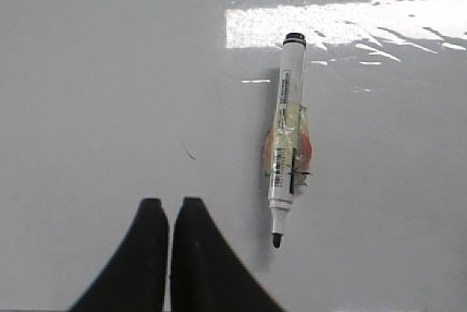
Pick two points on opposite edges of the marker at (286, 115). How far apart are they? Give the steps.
Actual span: about 13.7 cm
Endpoints: (278, 247), (292, 32)
Apparent span = sqrt((292 - 278)^2 + (247 - 32)^2) = 215 px
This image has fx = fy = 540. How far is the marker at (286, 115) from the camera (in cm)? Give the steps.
Depth = focal length * actual span / apparent span = 540 * 13.7 / 215 = 34.4 cm
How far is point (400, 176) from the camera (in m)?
0.343
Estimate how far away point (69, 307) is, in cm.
30.8
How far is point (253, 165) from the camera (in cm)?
34.6
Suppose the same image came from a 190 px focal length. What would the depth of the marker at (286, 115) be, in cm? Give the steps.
Depth = focal length * actual span / apparent span = 190 * 13.7 / 215 = 12.1 cm
